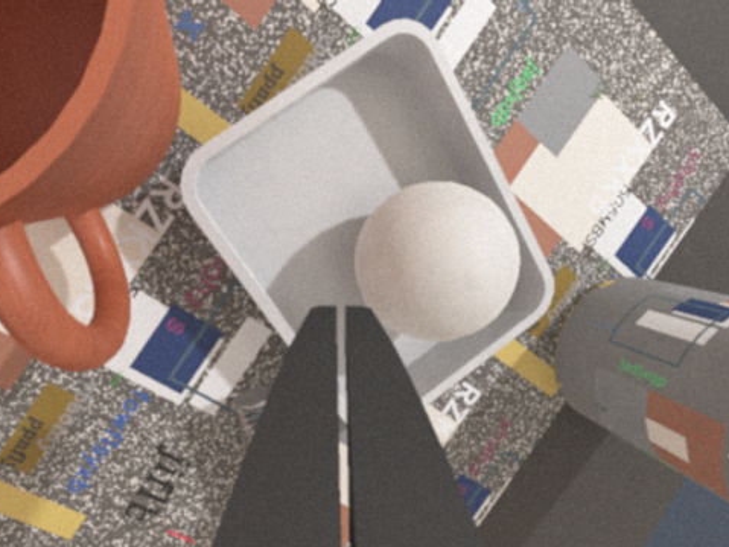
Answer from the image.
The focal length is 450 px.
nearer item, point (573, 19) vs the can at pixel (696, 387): The can at pixel (696, 387).
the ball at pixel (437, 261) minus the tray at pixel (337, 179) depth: -4 cm.
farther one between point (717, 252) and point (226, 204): Point (717, 252).
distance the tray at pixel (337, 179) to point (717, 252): 21 cm.
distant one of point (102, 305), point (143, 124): Point (102, 305).
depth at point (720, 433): 16 cm.
